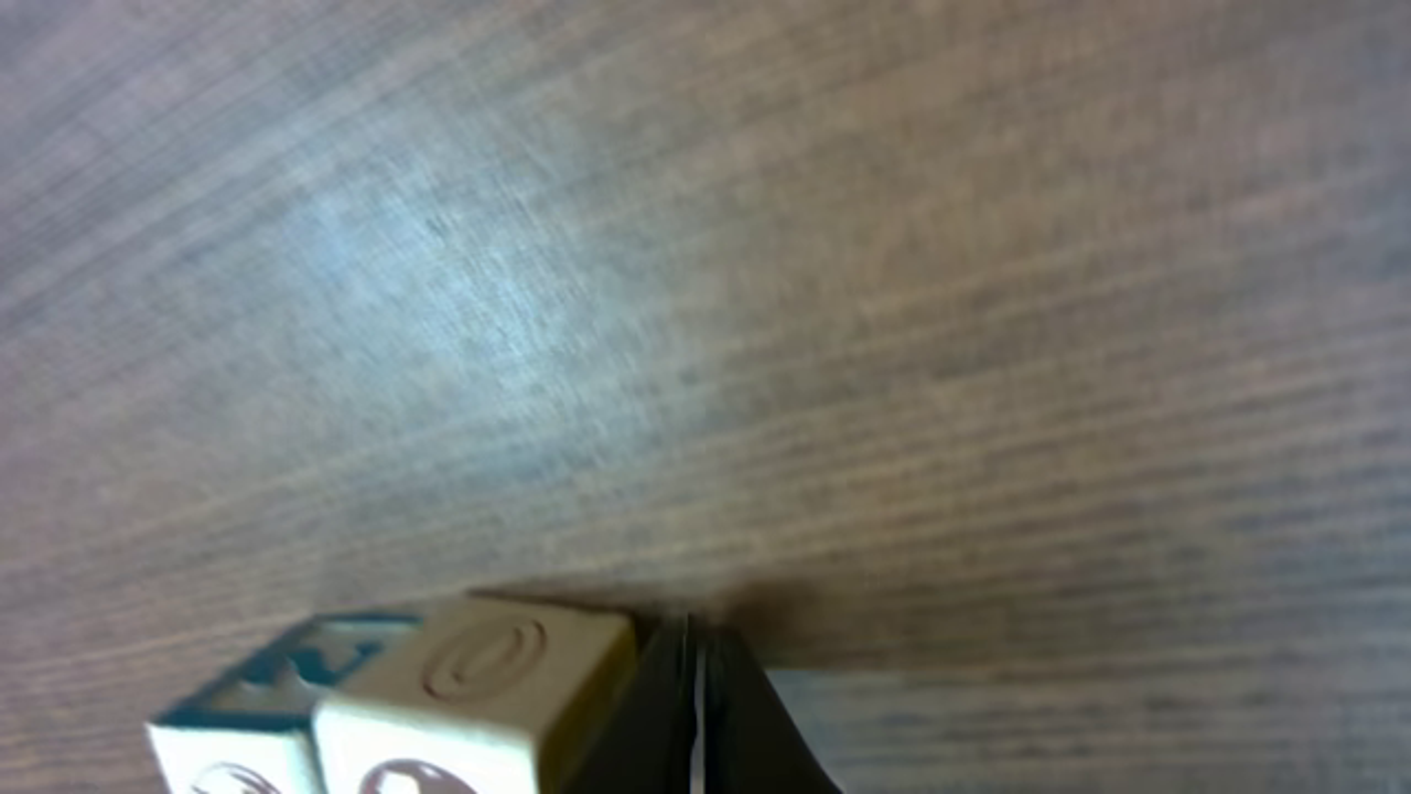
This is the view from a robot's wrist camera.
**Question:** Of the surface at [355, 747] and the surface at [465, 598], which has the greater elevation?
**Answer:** surface at [355, 747]

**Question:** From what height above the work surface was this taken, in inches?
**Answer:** 3.4

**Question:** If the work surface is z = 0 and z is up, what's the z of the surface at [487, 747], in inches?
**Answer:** 1.2

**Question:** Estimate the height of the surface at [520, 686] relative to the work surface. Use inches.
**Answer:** 0.8

